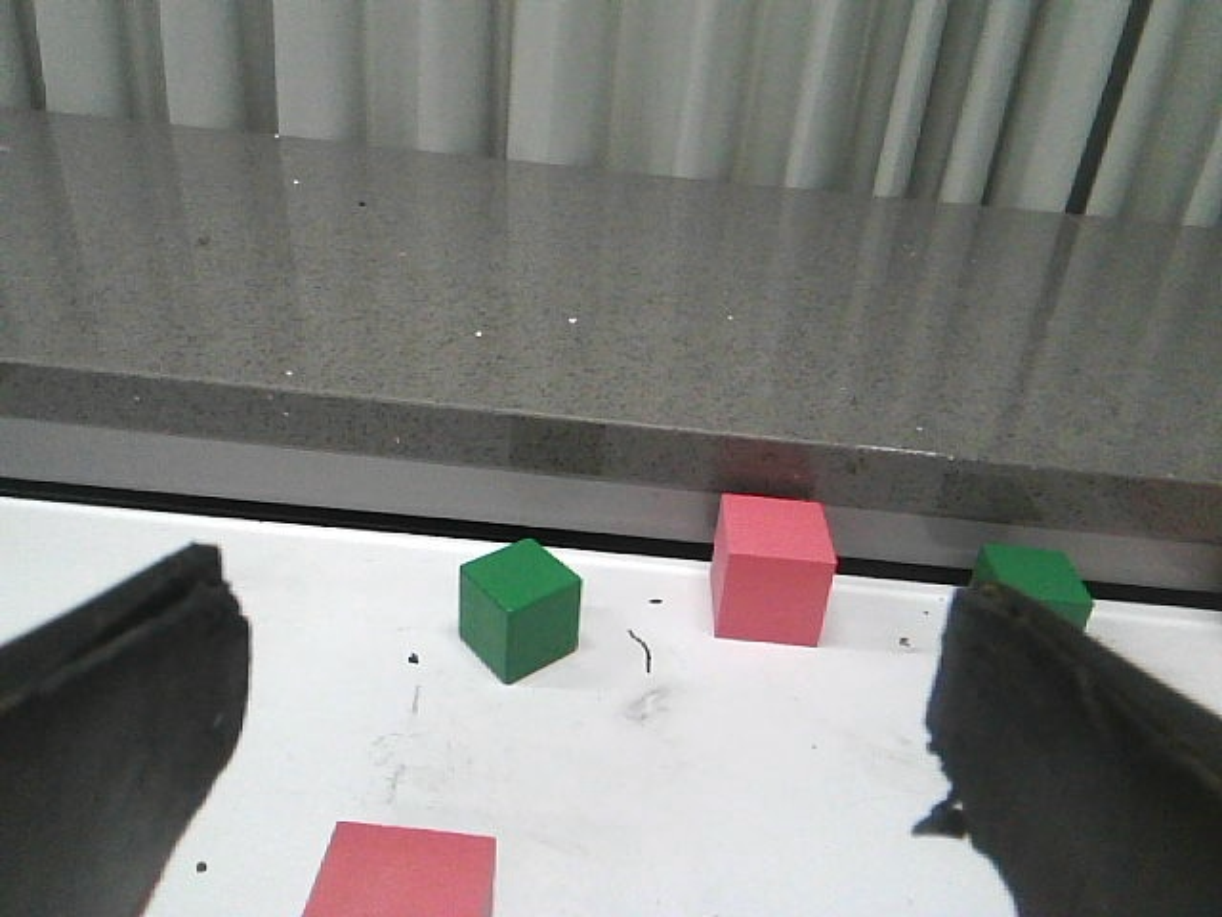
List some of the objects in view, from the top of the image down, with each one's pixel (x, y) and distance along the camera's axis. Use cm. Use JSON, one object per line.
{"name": "red cube", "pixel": [774, 560], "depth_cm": 50.7}
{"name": "green cube", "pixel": [1049, 577], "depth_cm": 53.0}
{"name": "green cube", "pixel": [520, 604], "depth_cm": 47.3}
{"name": "red cube", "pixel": [367, 870], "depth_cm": 32.4}

